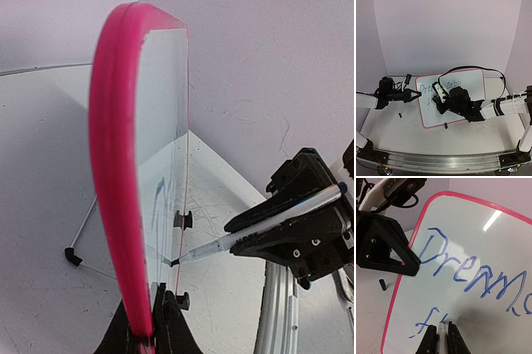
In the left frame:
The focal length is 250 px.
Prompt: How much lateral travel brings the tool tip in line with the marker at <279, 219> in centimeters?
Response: Right: 8cm

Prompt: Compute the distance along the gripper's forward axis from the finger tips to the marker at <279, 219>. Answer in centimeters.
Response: 5cm

